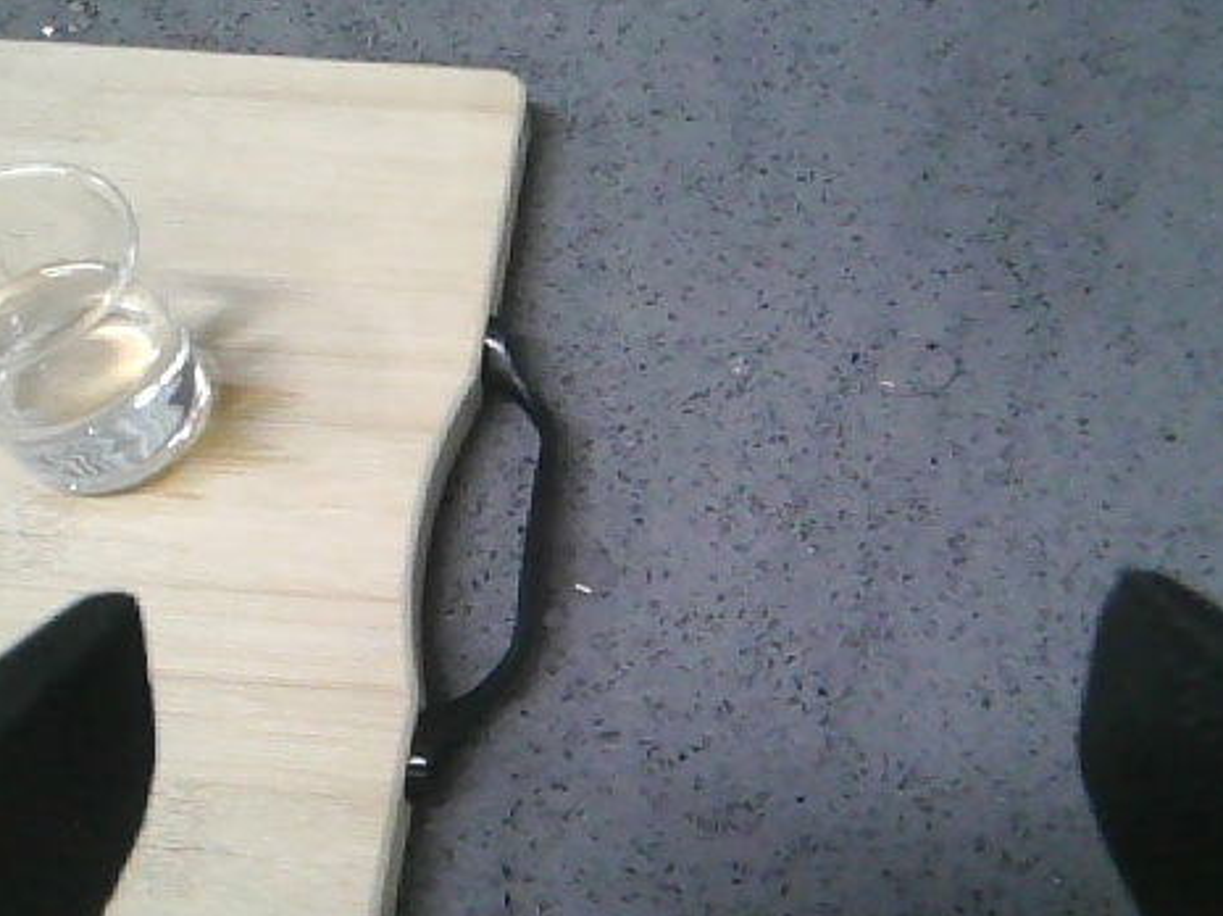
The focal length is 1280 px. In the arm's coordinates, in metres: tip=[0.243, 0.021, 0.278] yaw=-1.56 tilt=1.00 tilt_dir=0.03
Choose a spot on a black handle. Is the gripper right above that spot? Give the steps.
Black handle: pixel (540, 538)
Going straight down, the gripper lands: below the picture
Error right in the picture ≈ -0.028 m
Error up in the picture ≈ 0.093 m
Picture right, in the arm's axes = (cos(yaw), sin(yaw)) = (cos(-1.56), sin(-1.56)) = (0.011, -1.000)
Picture up, in the arm's axes = (-sin(yaw), cos(yaw)) = (1.000, 0.011)
Move = error right × picture right + error up × picture up = -0.028 × (0.011, -1.000) + 0.093 × (1.000, 0.011) = (0.093, 0.029) m
Goal = tip + move = (0.243, 0.021) + (0.093, 0.029) = (0.336, 0.050) m
Length of the move = √(0.093² + 0.029²) = 0.097 m
Lined up (within 0.02 m)? 0.097 ≥ 0.02, so no
